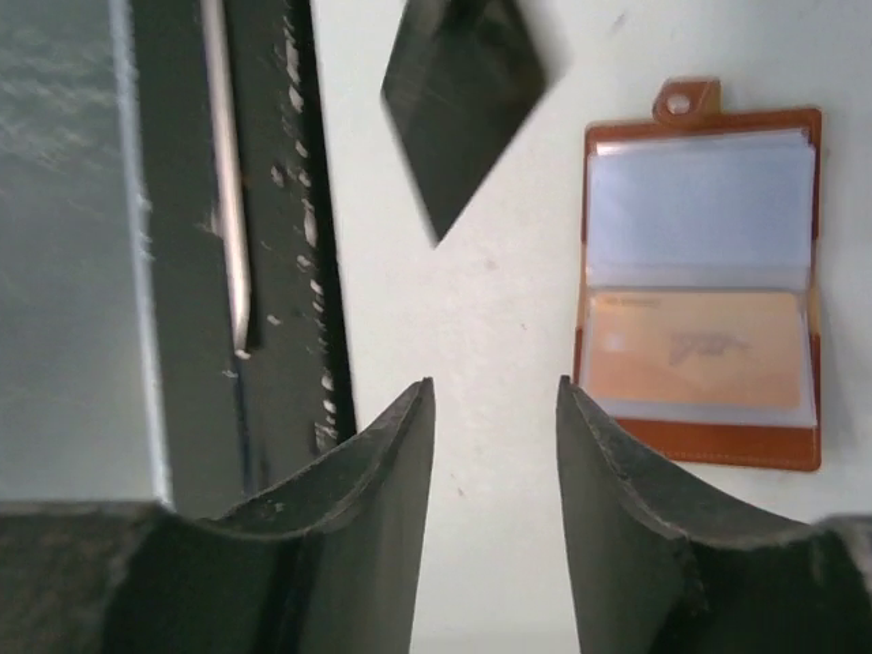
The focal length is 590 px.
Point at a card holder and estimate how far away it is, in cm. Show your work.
Location: (696, 334)
Edge pixels: (696, 460), (698, 79)
Span in pixels = sqrt((698 - 696)**2 + (460 - 79)**2) = 381 px
True span ~ 16.4 cm
Depth = focal length * true span / span in pixels = 590 * 16.4 / 381 = 25.4 cm
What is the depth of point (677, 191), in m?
0.266
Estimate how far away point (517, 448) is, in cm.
29.5
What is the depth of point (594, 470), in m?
0.091
